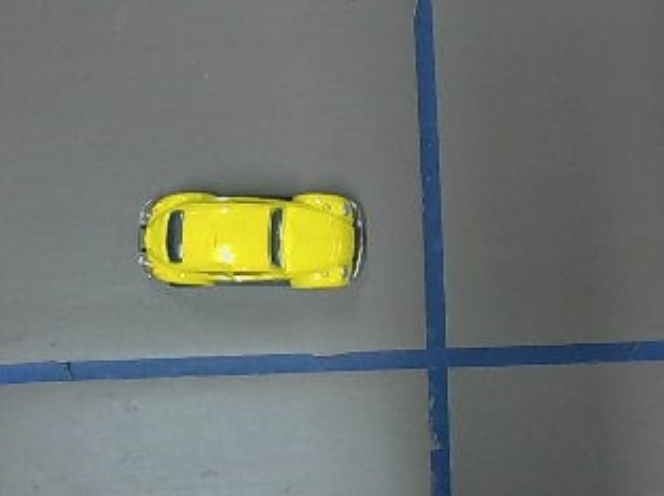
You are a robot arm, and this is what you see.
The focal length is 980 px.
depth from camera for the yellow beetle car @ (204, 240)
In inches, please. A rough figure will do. Maybe 19 inches.
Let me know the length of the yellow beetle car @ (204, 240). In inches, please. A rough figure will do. close to 4 inches
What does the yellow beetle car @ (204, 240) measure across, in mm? It's about 42 millimeters across.
